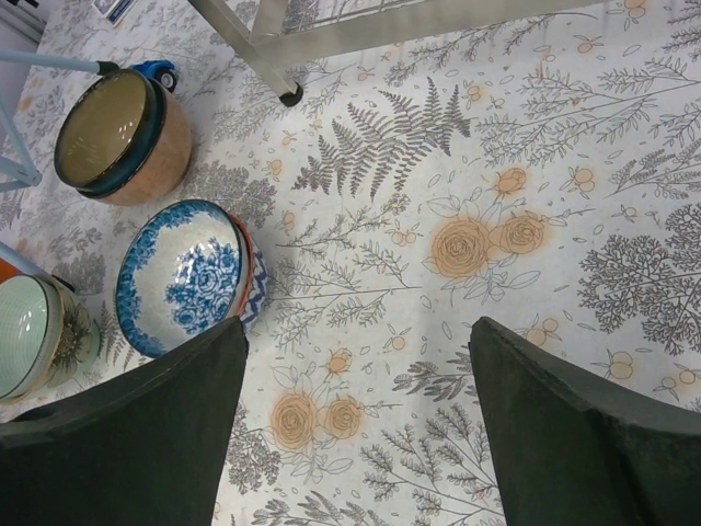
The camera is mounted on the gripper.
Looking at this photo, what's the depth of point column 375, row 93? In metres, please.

Point column 375, row 93 sits about 0.400 metres away.

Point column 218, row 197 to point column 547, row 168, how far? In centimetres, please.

I'd say 29.5 centimetres.

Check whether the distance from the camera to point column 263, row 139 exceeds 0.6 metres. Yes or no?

no

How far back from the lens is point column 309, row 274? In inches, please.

About 14.8 inches from the camera.

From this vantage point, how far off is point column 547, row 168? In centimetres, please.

That's 30.8 centimetres.

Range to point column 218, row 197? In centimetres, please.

45.6 centimetres from the camera.

